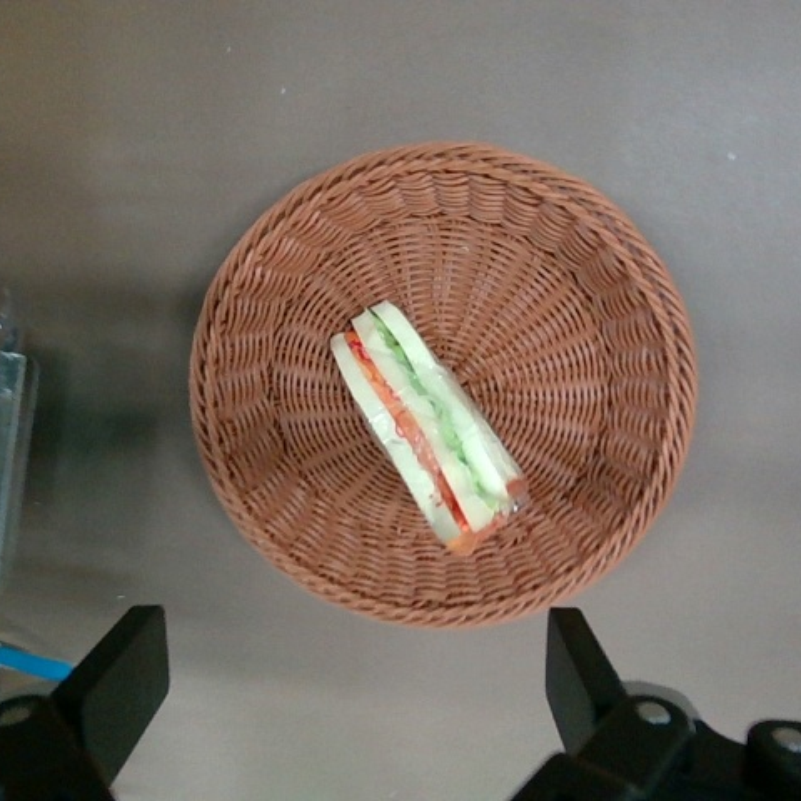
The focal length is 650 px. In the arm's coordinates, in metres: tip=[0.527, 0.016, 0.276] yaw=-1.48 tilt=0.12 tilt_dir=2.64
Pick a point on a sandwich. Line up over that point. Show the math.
Sandwich: pixel (429, 426)
Going straight down, the gripper lands at: (409, 412)
Error right in the image ≈ 0.011 m
Error up in the image ≈ -0.005 m
Image right, in the arm's axes = (cos(yaw), sin(yaw)) = (cos(-1.48), sin(-1.48)) = (0.091, -0.996)
Image up, in the arm's axes = (-sin(yaw), cos(yaw)) = (0.996, 0.091)
Move = error right * image right + error up * image up = 0.011 * (0.091, -0.996) + (-0.005) * (0.996, 0.091) = (-0.004, -0.011) m
Goal = tip + move = (0.527, 0.016) + (-0.004, -0.011) = (0.523, 0.005) m
Length of the move = sqrt((-0.004)^2 + (-0.011)^2) = 0.012 m
Lined up to begin with (within 0.02 m)? 0.012 < 0.02, so yes
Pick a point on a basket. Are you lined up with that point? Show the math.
Basket: pixel (588, 301)
Going straight down, the gripper lands at: (409, 412)
Error right in the image ≈ 0.106 m
Error up in the image ≈ 0.052 m
Image right, in the arm's axes = (cos(yaw), sin(yaw)) = (cos(-1.48), sin(-1.48)) = (0.091, -0.996)
Image up, in the arm's axes = (-sin(yaw), cos(yaw)) = (0.996, 0.091)
Move = error right * image right + error up * image up = 0.106 * (0.091, -0.996) + 0.052 * (0.996, 0.091) = (0.061, -0.101) m
Goal = tip + move = (0.527, 0.016) + (0.061, -0.101) = (0.588, -0.085) m
Length of the move = sqrt(0.061^2 + (-0.101)^2) = 0.118 m
Lined up (within 0.02 m)? 0.118 >= 0.02, so no
